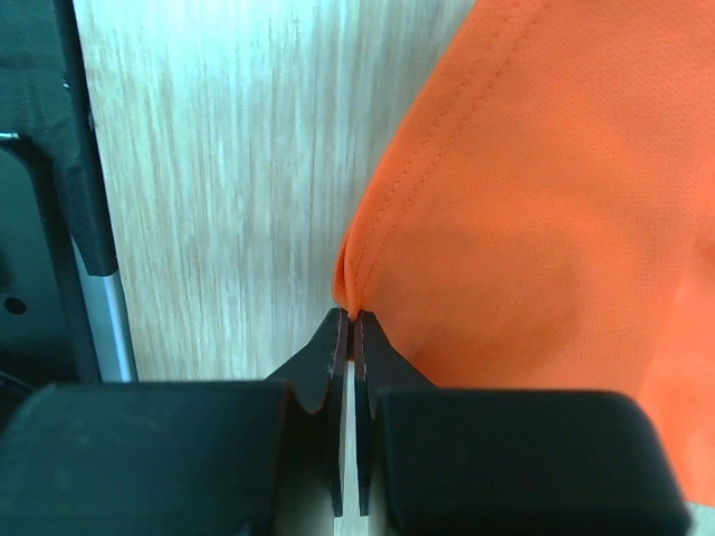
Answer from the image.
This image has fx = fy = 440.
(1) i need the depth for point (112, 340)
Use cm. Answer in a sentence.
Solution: The camera is separated from point (112, 340) by 15 cm.
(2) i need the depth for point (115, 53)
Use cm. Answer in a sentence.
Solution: The camera is separated from point (115, 53) by 11 cm.
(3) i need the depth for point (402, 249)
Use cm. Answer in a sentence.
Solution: The camera is separated from point (402, 249) by 14 cm.
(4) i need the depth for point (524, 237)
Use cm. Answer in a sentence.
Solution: The camera is separated from point (524, 237) by 14 cm.
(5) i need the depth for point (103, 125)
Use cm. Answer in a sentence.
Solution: The camera is separated from point (103, 125) by 12 cm.
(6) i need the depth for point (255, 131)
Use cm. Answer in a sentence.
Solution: The camera is separated from point (255, 131) by 13 cm.
